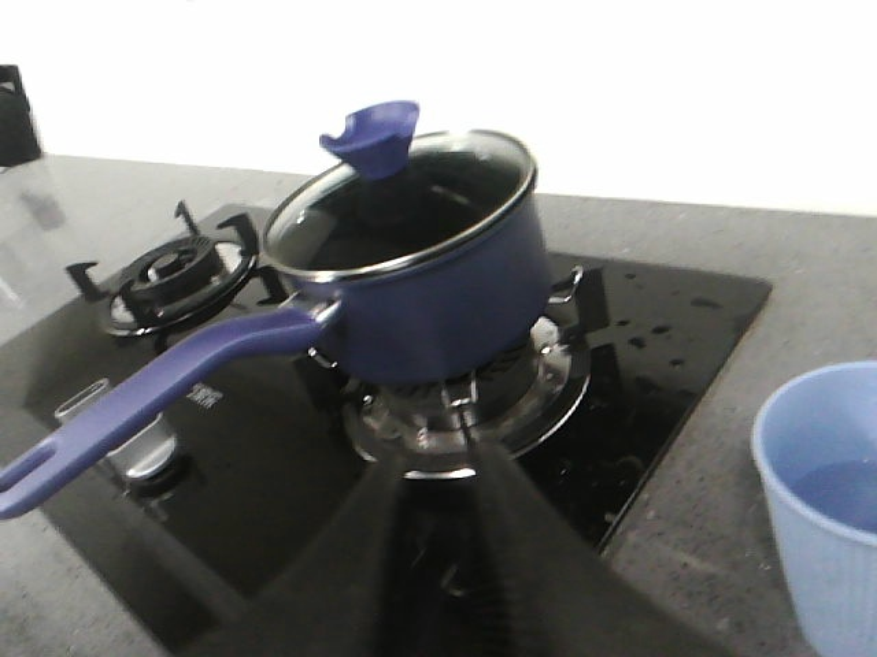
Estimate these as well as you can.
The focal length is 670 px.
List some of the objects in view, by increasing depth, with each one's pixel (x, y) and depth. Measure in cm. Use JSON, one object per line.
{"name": "light blue plastic container", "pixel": [814, 441], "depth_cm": 26.8}
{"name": "blue saucepan", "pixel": [409, 259], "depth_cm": 33.0}
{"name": "black gas stove", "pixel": [188, 524], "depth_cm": 43.8}

